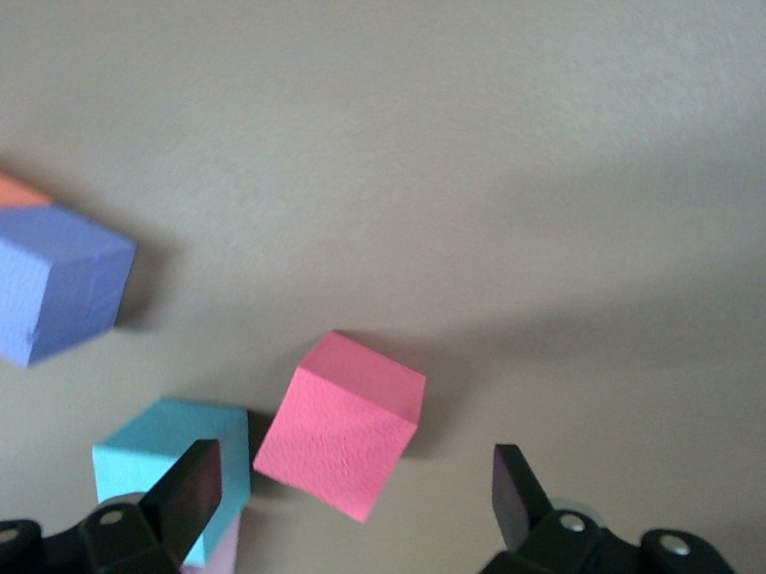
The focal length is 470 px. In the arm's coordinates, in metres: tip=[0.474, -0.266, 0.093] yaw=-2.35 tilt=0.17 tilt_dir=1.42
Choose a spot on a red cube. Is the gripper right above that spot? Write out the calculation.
Red cube: pixel (341, 423)
Going straight down, the gripper lands at: (376, 415)
Gap right in the picture ≈ -0.016 m
Gap up in the picture ≈ -0.006 m
Picture right, in the arm's axes = (cos(yaw), sin(yaw)) = (cos(-2.35), sin(-2.35)) = (-0.703, -0.711)
Picture up, in the arm's axes = (-sin(yaw), cos(yaw)) = (0.711, -0.703)
Move = gap right × picture right + gap up × picture up = -0.016 × (-0.703, -0.711) + (-0.006) × (0.711, -0.703) = (0.007, 0.016) m
New position = tip + move = (0.474, -0.266) + (0.007, 0.016) = (0.481, -0.250) m
Length of the move = √(0.007² + 0.016²) = 0.017 m
Lined up (within 0.02 m)? 0.017 < 0.02, so yes
